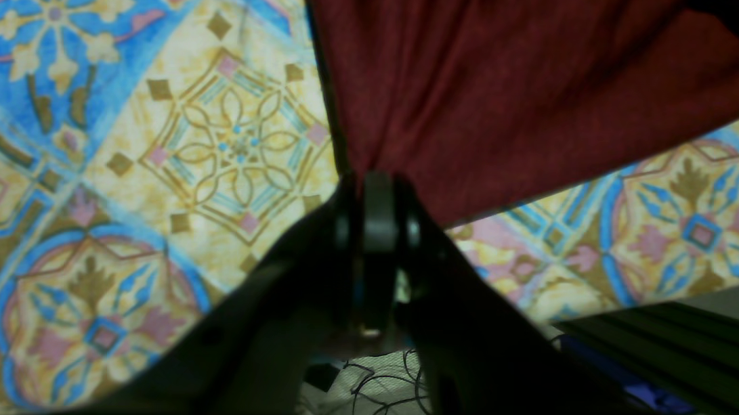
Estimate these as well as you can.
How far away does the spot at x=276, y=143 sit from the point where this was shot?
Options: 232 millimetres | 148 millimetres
148 millimetres
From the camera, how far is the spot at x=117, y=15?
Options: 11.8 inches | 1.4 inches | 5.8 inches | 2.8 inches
5.8 inches
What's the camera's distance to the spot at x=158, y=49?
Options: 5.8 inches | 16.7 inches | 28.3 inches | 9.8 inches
5.8 inches
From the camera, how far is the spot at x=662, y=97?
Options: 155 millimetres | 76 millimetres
155 millimetres
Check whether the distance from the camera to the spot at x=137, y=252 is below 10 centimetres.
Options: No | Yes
No
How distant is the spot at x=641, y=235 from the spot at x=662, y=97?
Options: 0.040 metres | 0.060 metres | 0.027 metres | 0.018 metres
0.060 metres
